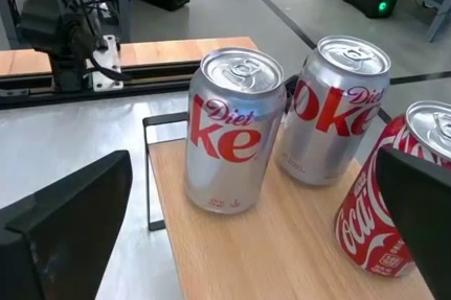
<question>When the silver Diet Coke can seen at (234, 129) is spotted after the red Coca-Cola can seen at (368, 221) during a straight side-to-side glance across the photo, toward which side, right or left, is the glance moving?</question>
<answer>Left.</answer>
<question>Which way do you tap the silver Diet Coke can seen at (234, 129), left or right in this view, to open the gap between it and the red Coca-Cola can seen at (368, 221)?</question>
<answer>Left.</answer>
